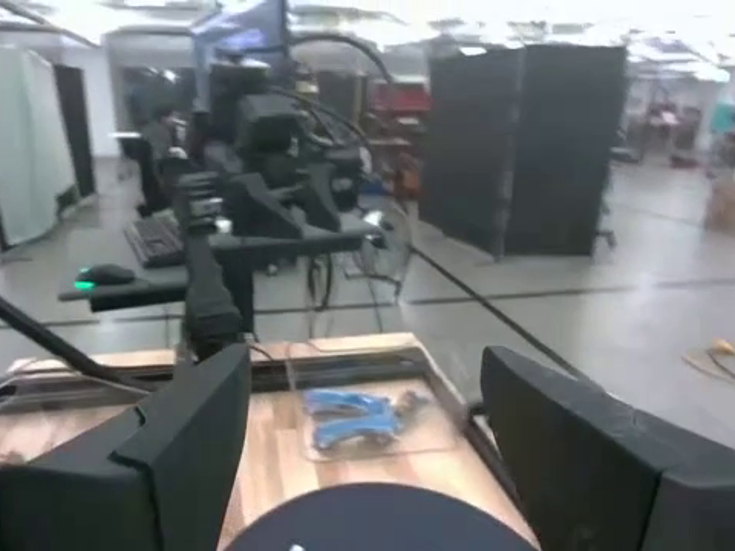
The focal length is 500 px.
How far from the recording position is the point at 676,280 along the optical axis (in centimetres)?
415.5

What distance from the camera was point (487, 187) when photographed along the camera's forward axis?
4384mm

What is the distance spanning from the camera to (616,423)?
0.074 meters

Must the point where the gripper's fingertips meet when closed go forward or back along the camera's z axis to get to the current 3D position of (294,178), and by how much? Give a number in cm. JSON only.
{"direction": "forward", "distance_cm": 37.1}

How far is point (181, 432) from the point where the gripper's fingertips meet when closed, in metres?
0.052

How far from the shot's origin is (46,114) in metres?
4.305

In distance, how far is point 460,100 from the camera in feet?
14.849

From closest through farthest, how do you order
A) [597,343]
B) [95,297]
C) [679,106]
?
[95,297] < [597,343] < [679,106]

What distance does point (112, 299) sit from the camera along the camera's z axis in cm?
104.3

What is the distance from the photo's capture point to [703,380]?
2696 mm

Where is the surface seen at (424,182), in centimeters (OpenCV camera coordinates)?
(57.2, -94.1, 516.1)

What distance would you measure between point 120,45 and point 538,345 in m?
4.369

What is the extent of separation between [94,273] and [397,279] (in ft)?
9.703

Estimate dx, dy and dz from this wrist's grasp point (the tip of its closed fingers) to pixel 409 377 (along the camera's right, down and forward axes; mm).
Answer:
(71, 159, 774)

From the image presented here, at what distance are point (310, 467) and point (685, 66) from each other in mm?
5883

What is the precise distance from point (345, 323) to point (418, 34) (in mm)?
3116

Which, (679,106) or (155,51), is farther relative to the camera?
(679,106)

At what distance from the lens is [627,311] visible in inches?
138.80

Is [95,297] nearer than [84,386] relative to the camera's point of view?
No

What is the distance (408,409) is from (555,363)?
2.273 meters

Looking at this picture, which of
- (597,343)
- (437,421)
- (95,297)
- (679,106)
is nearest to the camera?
(437,421)

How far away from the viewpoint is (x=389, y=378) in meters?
0.875

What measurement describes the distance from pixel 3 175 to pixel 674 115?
624.4 centimetres

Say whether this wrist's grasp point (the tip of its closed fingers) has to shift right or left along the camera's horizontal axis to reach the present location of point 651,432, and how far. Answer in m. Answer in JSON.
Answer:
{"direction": "right", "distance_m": 0.038}

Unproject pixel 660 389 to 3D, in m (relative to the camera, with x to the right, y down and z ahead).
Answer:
(1.448, 0.568, 2.595)

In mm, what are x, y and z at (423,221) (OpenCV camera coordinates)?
(581, -576, 5393)

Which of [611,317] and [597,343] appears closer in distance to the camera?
[597,343]
